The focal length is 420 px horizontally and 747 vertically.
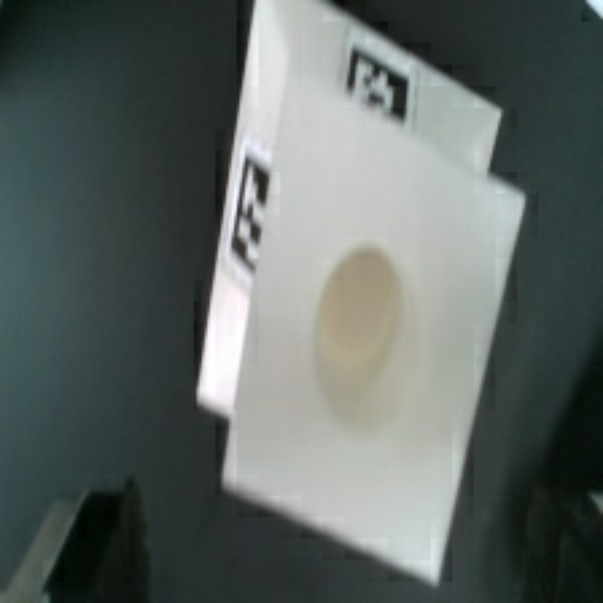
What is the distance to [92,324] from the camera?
16.4 cm

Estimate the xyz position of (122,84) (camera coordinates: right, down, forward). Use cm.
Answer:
(-6.6, -4.3, 15.3)

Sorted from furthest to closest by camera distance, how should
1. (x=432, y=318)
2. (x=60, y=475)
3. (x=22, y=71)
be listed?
(x=60, y=475)
(x=22, y=71)
(x=432, y=318)

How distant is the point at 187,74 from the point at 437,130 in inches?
3.55

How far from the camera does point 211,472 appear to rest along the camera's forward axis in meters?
0.173

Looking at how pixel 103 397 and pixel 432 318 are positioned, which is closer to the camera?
pixel 432 318

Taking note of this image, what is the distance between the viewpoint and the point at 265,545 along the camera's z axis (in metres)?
0.178

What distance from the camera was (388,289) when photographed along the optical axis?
11.2 cm

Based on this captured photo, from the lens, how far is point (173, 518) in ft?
0.576

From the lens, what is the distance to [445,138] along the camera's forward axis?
15.3 cm

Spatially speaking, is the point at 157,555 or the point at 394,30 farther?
the point at 157,555

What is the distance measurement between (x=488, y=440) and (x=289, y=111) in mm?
125

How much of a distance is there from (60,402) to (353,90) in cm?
13.1

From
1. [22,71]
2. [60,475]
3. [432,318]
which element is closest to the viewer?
[432,318]

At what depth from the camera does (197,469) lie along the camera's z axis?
0.173 meters

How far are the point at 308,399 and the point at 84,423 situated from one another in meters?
0.110

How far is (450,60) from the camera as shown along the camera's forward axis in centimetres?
15.5

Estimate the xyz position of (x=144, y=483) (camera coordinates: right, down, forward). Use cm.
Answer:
(-6.6, 4.3, 17.3)

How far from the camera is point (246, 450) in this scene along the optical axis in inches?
4.16

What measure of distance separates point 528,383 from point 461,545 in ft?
0.155

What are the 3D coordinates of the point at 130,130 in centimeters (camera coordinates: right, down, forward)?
(-6.4, -3.4, 15.5)

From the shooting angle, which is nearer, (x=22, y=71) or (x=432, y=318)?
(x=432, y=318)

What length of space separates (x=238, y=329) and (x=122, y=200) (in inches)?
1.99
